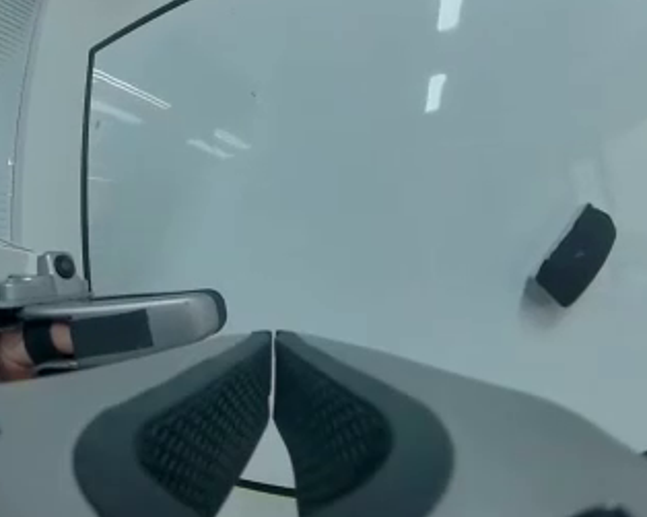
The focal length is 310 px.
1. Compute the depth of point <419, 252> in camera coordinates. Tell me briefly.
Somewhere near 40.2 cm.
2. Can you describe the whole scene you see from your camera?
I see a large, glossy white surface with a dark border, reflecting the ceiling lights, and a black eraser on it towards the right. My gripper's two fingers with dark textured pads fill the bottom of the view. At the left edge there is a grey device with a rounded end, with part of a person's hand at it.
3. Is the whiteboard at <394, 128> more in the foreground than point <13, 73>?
yes
4. Estimate how far from the lens point <141, 198> is. Tell me briefly.
Looks like 50.3 cm.
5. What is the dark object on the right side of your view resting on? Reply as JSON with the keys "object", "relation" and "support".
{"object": "black eraser", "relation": "on", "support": "whiteboard"}
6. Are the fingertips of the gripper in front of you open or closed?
The gripper is closed, with its two fingertips touching.
7. what depth is point <320, 297> at
Answer in a sentence.
It's 44.1 cm away.
